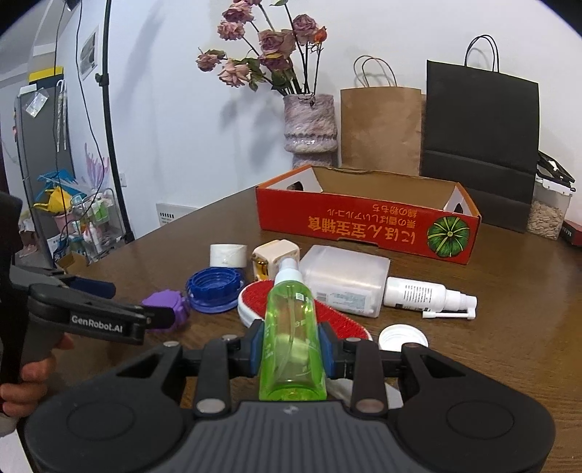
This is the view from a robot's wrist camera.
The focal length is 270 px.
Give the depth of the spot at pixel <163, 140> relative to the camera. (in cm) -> Depth: 101.6cm.
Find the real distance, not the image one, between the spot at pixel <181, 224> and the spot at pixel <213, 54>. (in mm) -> My estimate is 491mm.
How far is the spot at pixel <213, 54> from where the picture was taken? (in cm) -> Roughly 54.3cm.
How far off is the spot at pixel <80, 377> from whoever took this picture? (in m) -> Roughly 0.175m.
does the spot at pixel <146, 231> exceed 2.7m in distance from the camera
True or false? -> false
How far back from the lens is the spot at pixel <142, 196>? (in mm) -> It's roughly 1299mm from the lens.
